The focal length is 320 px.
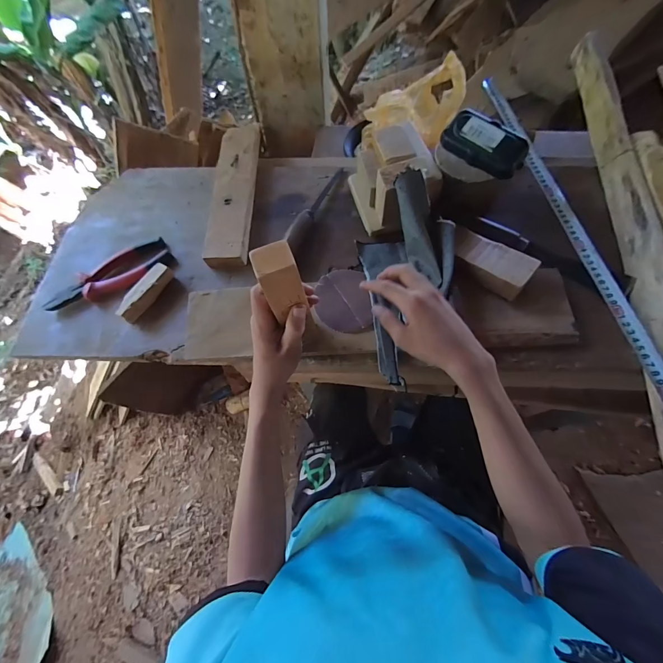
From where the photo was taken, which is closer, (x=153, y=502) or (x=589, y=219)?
(x=589, y=219)

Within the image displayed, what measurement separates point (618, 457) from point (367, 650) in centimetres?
119.3

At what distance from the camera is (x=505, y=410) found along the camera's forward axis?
29.9 cm

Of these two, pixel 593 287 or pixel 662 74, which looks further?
pixel 662 74

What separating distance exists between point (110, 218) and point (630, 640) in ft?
2.488

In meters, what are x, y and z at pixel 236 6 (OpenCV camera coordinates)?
(-0.166, -0.564, 0.561)

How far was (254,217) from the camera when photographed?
51.5 cm

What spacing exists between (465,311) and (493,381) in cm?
12.5

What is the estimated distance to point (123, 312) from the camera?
0.431 metres

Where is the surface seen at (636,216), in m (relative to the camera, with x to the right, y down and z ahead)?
(0.408, -0.153, 0.432)

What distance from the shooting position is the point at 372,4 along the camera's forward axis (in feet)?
5.121

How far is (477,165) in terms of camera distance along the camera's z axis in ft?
1.406

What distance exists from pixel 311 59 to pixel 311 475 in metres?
0.760

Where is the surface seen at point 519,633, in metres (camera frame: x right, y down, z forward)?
(0.110, 0.177, 0.189)

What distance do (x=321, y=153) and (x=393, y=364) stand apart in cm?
54.9

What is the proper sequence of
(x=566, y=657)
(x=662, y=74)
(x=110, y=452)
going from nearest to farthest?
(x=566, y=657)
(x=662, y=74)
(x=110, y=452)

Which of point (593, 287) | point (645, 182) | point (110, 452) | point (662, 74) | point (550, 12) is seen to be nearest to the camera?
point (593, 287)

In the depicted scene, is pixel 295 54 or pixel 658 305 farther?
pixel 295 54

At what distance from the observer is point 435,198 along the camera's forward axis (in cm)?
45.2

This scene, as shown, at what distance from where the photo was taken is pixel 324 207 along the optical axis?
1.667 ft

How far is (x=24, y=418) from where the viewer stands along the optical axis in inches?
81.12

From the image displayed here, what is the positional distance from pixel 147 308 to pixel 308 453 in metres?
0.333

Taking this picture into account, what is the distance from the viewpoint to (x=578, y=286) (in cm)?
41.9
